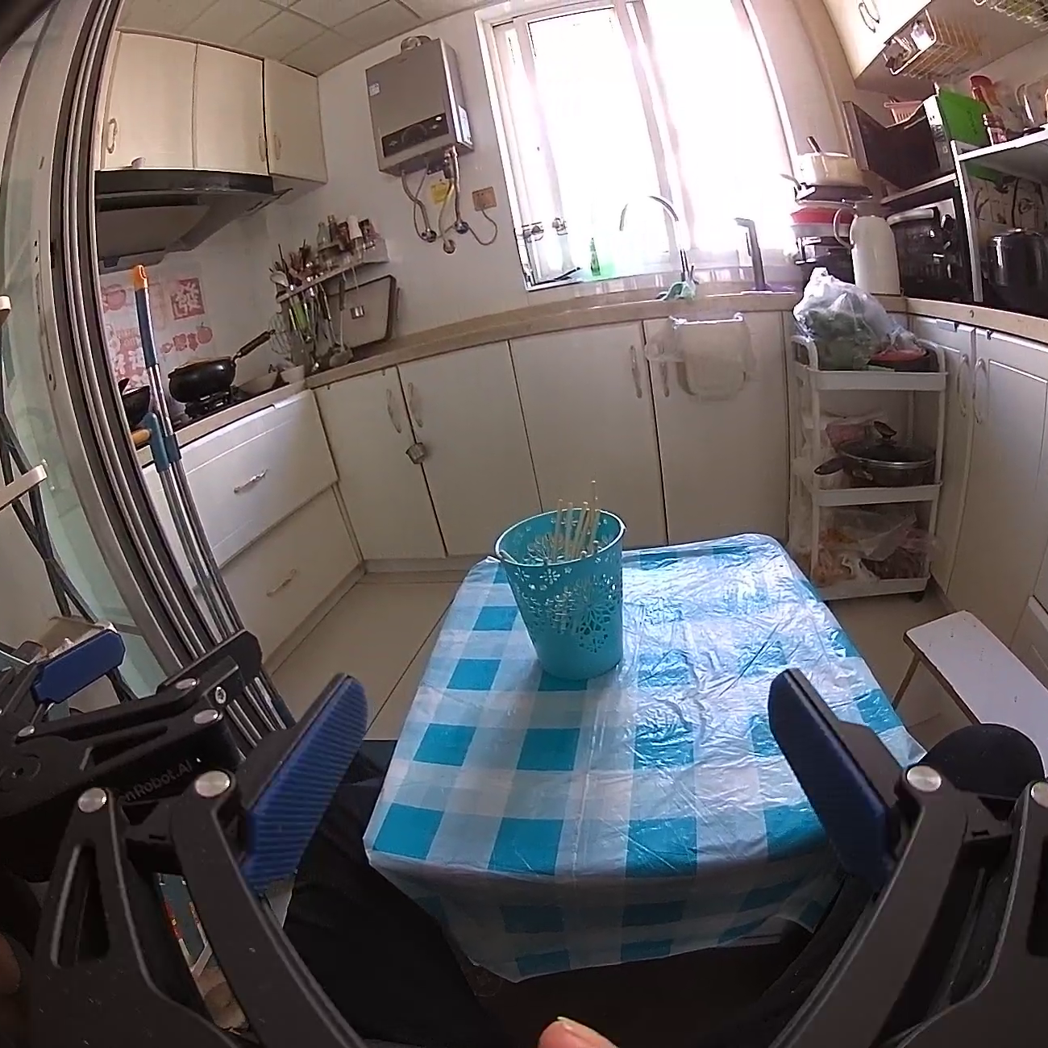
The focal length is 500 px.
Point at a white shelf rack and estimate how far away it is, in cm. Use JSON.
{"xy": [812, 384], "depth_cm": 96.2}
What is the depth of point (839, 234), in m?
1.053
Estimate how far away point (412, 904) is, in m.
0.350
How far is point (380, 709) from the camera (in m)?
1.153
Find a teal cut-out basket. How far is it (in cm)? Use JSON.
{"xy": [570, 602], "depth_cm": 48.6}
